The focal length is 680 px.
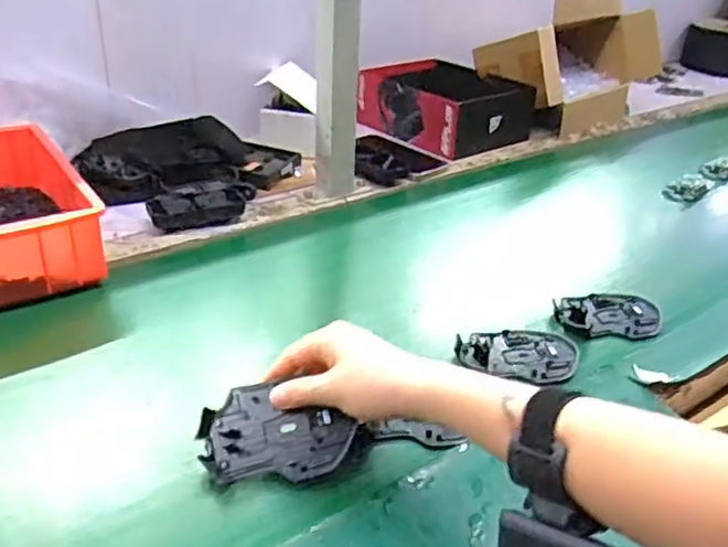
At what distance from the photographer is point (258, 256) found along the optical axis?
775mm

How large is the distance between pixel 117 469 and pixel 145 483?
0.026m

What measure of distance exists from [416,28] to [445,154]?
166.8cm

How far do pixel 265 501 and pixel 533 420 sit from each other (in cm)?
20.6

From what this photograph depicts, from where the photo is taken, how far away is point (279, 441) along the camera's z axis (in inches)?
19.83

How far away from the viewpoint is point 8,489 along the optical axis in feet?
1.573

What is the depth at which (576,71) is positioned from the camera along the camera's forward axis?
4.298ft

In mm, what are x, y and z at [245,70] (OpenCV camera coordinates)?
(-183, -314, 1052)

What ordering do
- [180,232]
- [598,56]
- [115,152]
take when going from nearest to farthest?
[180,232], [115,152], [598,56]

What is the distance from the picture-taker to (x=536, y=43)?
1.098m

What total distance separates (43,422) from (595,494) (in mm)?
415

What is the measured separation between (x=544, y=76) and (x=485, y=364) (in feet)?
2.096

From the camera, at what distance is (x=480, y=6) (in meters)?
2.368

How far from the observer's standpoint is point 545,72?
1087mm

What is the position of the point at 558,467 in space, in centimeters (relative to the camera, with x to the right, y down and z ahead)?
(10.4, 10.3, 36.3)

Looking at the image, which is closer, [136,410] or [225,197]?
[136,410]

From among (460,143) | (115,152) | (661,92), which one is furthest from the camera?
(661,92)

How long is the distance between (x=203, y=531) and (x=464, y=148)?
31.87 inches

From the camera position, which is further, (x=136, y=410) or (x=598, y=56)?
(x=598, y=56)

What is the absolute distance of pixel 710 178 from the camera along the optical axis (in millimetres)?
1046

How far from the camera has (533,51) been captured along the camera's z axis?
1.107 m

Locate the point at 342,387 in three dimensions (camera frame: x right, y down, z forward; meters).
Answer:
(-0.015, 0.077, 0.461)

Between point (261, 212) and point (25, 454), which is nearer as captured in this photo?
point (25, 454)
